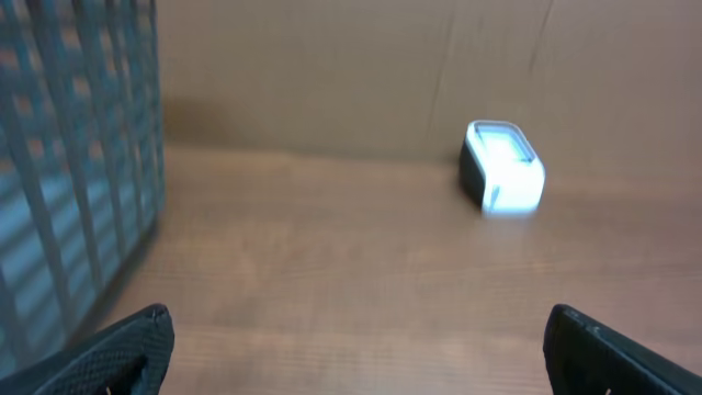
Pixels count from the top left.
1. Is it the surface at (44, 134) or the surface at (489, 98) that's closer to the camera?
The surface at (44, 134)
2. the depth at the surface at (257, 277) (inches)?
13.8 in
3. Depth to the surface at (535, 123), please. Measure in inches.
23.8 in
4. Ranking the surface at (216, 331) and the surface at (296, 191) by distance from the camera, which comes out farther?
The surface at (296, 191)
5. What's the camera's distance to the surface at (94, 99) (inches)?
8.8 in
6. What's the length of the vector from the surface at (257, 277) to the surface at (44, 134) (inches)?
8.3 in
